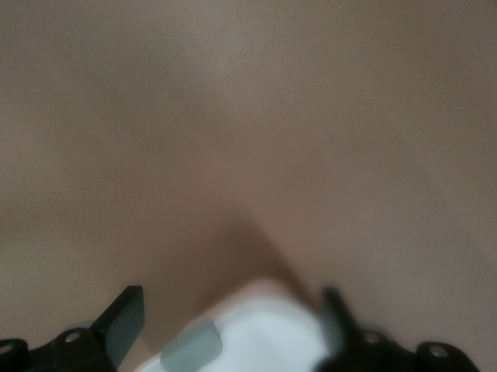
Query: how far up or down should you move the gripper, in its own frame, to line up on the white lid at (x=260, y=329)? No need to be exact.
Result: Seen from the wrist camera, the white lid at (x=260, y=329) sits off the gripper axis vertically, at 3 in down.
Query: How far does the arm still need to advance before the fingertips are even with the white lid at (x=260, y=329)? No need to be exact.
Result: Counting only the direction the gripper points, the white lid at (x=260, y=329) is ahead of the jaw tips by 5 in.
